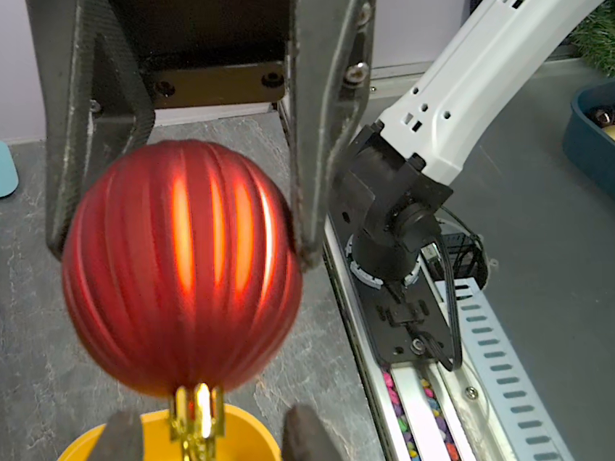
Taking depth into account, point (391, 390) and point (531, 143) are 365 mm apart.
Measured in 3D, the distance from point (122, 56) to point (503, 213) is 526 mm.
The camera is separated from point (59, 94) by 107 mm.
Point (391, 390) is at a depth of 462 mm.
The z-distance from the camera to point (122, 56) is 132 mm.
